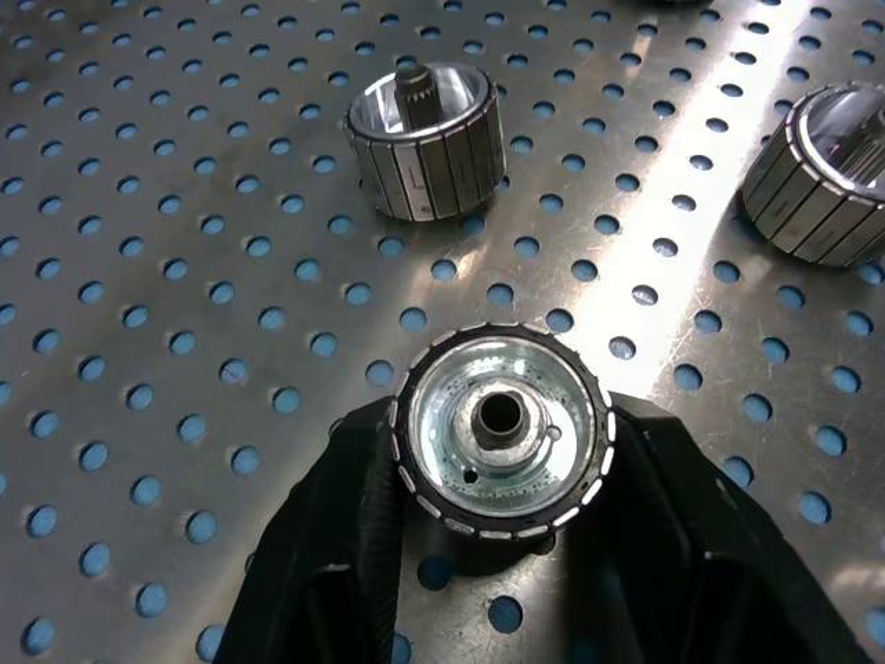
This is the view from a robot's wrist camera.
Operator: How wide must the gripper open to fit around the metal roller near <422, 127>? Report lengths in cm.
Robot: 3.4
Operator: Can you tell how far the metal roller near <422, 127> is from the camera? Report lengths in cm.
Robot: 12.2
